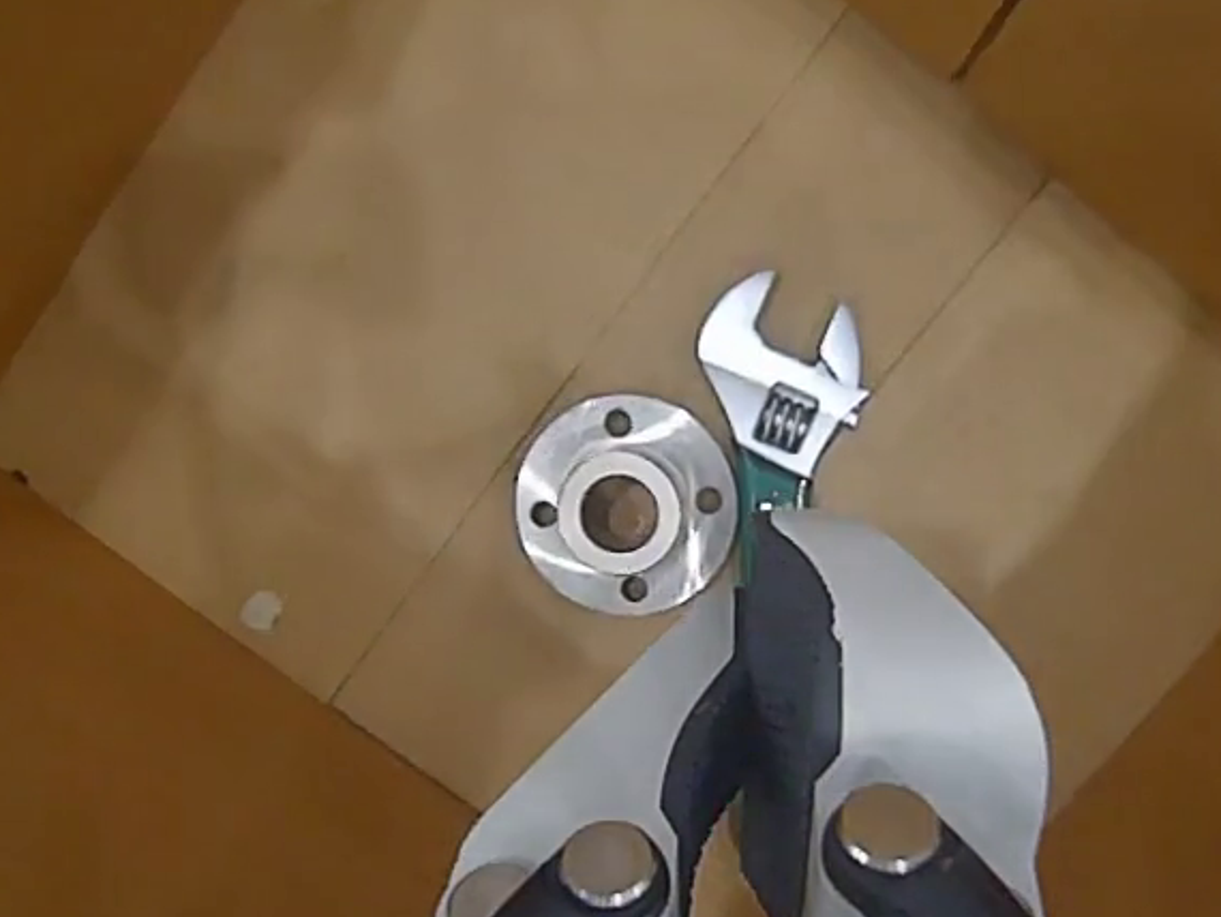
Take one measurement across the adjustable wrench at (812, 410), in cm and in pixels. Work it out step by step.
True span ~ 3.4 cm
Endpoints: (730, 427), (866, 399)
Apparent span = sqrt((866 - 730)**2 + (427 - 399)**2) = 139 px
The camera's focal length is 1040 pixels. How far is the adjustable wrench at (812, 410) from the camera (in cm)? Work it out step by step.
Depth = focal length * true span / apparent span = 1040 * 3.4 / 139 = 25.4 cm
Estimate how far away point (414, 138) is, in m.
0.25
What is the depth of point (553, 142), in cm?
25.0
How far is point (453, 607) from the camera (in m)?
0.27
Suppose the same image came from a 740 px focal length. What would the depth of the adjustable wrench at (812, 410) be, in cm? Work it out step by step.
Depth = focal length * true span / apparent span = 740 * 3.4 / 139 = 18.1 cm
